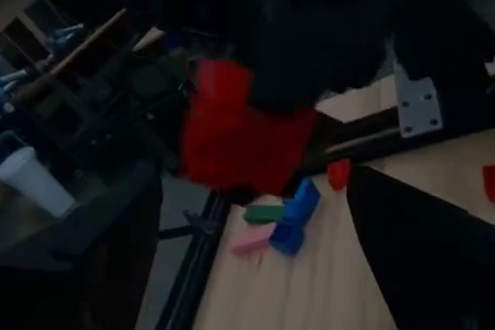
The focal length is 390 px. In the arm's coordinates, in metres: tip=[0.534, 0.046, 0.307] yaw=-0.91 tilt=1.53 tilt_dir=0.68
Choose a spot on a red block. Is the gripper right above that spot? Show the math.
Red block: pixel (233, 131)
Going straight down, the gripper lands at: (265, 184)
Error right in the picture ≈ 0.001 m
Error up in the picture ≈ 0.002 m
Picture right, in the arm's axes = (cos(yaw), sin(yaw)) = (cos(-0.91), sin(-0.91)) = (0.614, -0.790)
Picture up, in the arm's axes = (-sin(yaw), cos(yaw)) = (0.790, 0.614)
Move = error right · picture right + error up · picture up = 0.001 · (0.614, -0.790) + 0.002 · (0.790, 0.614) = (0.002, 0.000) m
New position = tip + move = (0.534, 0.046) + (0.002, 0.000) = (0.536, 0.046) m
Length of the move = √(0.002² + 0.000²) = 0.002 m
Lined up (within 0.02 m)? 0.002 < 0.02, so yes
